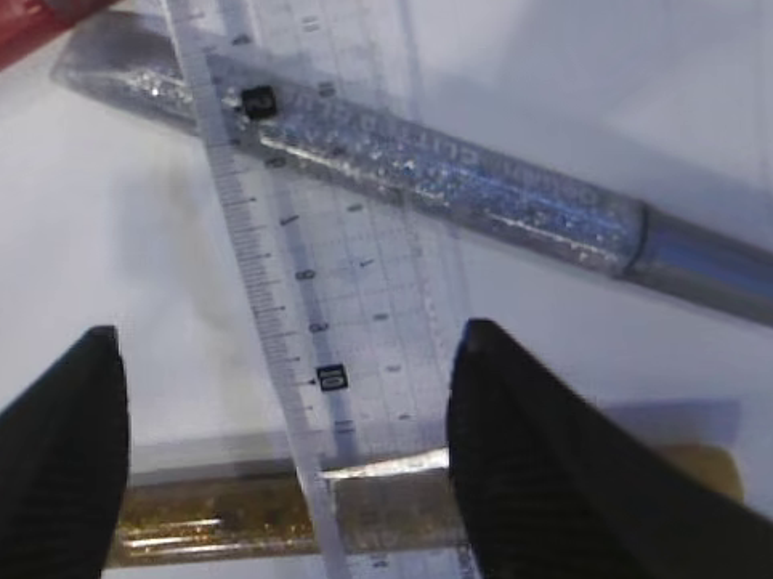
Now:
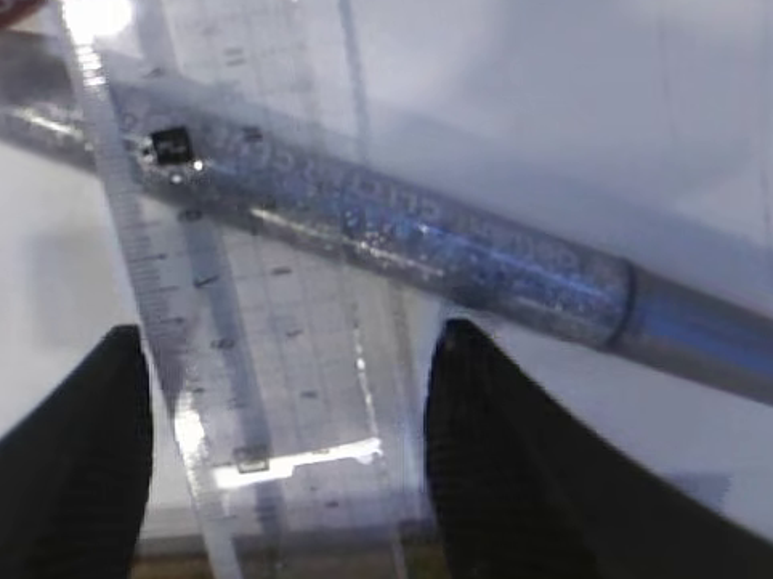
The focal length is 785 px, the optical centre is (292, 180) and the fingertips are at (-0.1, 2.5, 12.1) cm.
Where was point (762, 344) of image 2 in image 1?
[761, 270]
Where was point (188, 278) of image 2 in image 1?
[275, 217]
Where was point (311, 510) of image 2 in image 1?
[386, 423]
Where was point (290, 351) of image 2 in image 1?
[363, 279]
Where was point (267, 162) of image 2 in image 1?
[328, 116]
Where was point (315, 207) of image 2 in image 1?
[369, 154]
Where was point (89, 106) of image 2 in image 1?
[190, 67]
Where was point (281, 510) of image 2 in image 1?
[359, 423]
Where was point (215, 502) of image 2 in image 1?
[301, 418]
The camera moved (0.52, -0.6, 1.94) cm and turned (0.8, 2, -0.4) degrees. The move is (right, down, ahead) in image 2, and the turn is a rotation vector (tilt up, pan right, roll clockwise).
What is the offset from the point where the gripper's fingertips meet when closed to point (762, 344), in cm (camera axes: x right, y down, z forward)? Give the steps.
Match in image 1: (761, 270)
Lens distortion: small
With the camera's turn undone = (761, 270) rotated by (-0.8, -2, 0.4) degrees = (725, 282)
Shift in y = 282 - 344 = -62 px
Pixels from centre = 282 - 180 = 102 px
Depth = (focal length * move down - pixels from centre * move ahead) / shift = (785 * (-0.6) - 102 * 1.94) / (-62) = (-471 - 197.88) / (-62) = -668.88 / (-62) = 10.8 cm
Right of the camera = (x - centre x) * depth / focal length = (762 - 292) * 10.8 / 785 = 6.5 cm
Down from the camera = (y - centre y) * depth / focal length = (344 - 180) * 10.8 / 785 = 2.3 cm
Offset = (right, down, depth) - fingertips = (6.5, 2.3, 10.8) - (-0.1, 2.5, 12.1) = (6.6, -0.2, -1.3) cm
If I closed now, would that point be between the fingertips? no
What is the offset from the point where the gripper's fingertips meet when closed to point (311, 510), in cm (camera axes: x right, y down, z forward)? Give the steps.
Match in image 1: (386, 423)
Lens distortion: small
With the camera's turn undone = (386, 423) rotated by (-0.8, -2, 0.4) degrees = (357, 435)
Shift in y = 435 - 510 = -75 px
Pixels from centre = 435 - 180 = 255 px
Depth = (focal length * move down - pixels from centre * move ahead) / shift = (785 * (-0.6) - 255 * 1.94) / (-75) = (-471 - 494.7) / (-75) = -965.7 / (-75) = 12.9 cm
Right of the camera = (x - centre x) * depth / focal length = (311 - 292) * 12.9 / 785 = 0.3 cm
Down from the camera = (y - centre y) * depth / focal length = (510 - 180) * 12.9 / 785 = 5.4 cm
Offset = (right, down, depth) - fingertips = (0.3, 5.4, 12.9) - (-0.1, 2.5, 12.1) = (0.4, 2.9, 0.8) cm
If I closed now, would that point be between the fingertips? no
